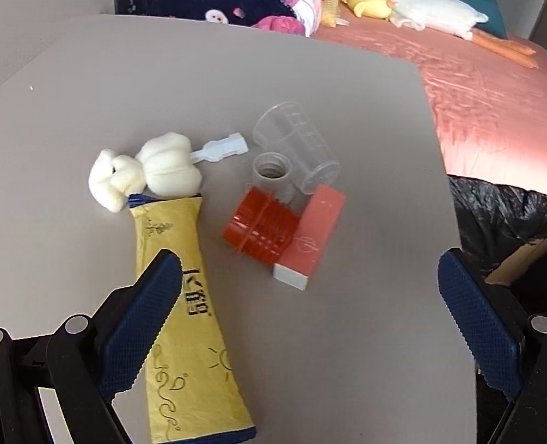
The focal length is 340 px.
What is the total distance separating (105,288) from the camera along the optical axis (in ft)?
0.582

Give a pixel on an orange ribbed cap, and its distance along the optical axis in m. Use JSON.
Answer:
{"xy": [262, 227], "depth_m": 0.172}

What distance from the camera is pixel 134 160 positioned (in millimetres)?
206

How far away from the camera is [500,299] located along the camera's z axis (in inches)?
2.90

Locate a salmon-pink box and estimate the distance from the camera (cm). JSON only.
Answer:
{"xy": [311, 238], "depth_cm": 19.0}

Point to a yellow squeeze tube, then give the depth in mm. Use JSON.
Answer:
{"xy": [185, 308], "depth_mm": 154}

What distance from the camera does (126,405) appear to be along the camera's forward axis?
0.141 meters

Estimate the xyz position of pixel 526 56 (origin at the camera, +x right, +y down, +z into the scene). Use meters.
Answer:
(1.257, -0.787, 1.175)

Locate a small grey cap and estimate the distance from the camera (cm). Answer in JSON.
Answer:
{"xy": [271, 170], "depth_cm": 22.2}

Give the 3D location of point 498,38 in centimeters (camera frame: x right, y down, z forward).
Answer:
(127.6, -101.2, 138.2)

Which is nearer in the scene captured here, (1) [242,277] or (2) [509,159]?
(1) [242,277]

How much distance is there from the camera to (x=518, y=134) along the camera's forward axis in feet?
2.713

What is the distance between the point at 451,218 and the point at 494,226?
0.849ft

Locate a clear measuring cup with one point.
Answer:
(297, 145)

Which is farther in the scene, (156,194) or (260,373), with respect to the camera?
(156,194)

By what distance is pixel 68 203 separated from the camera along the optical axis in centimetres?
20.8

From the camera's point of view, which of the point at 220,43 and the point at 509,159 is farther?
the point at 509,159

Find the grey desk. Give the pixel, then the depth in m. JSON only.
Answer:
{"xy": [38, 129], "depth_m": 0.247}

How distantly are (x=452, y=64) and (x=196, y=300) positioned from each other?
1.315 meters

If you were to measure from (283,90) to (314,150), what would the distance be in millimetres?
128

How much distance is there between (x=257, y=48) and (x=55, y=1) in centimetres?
30.2

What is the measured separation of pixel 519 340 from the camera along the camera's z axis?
6.0cm

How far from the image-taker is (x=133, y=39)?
357 millimetres
